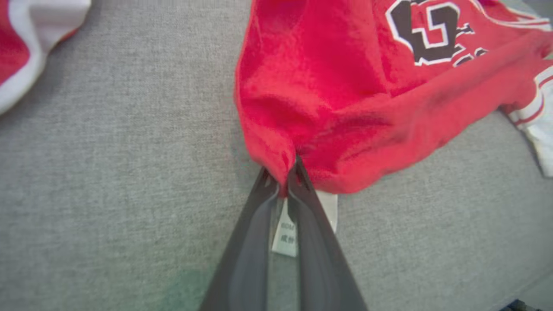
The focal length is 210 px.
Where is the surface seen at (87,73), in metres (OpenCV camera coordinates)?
(-0.090, -0.036, 0.097)

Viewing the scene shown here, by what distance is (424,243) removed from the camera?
4.29 inches

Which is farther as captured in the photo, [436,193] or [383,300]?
[436,193]

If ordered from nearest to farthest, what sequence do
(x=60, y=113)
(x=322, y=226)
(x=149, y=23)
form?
1. (x=322, y=226)
2. (x=60, y=113)
3. (x=149, y=23)

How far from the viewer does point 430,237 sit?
111mm

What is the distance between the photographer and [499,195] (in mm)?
132

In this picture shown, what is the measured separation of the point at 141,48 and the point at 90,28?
0.097 feet

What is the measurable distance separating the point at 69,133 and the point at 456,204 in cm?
20.2

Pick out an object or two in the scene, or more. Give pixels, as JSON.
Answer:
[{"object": "small white care label", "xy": [285, 235]}]

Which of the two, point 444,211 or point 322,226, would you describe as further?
point 444,211

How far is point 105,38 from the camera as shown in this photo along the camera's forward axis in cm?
10.6

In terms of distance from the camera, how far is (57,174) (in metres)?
0.080

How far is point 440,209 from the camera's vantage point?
11.7 centimetres

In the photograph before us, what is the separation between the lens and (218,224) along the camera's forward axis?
90mm

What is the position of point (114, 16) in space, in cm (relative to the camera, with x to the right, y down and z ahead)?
(-9.0, -7.4, 11.2)

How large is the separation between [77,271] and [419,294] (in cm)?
15.0

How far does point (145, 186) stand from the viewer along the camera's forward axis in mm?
87

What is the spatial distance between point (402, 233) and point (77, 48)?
190 millimetres
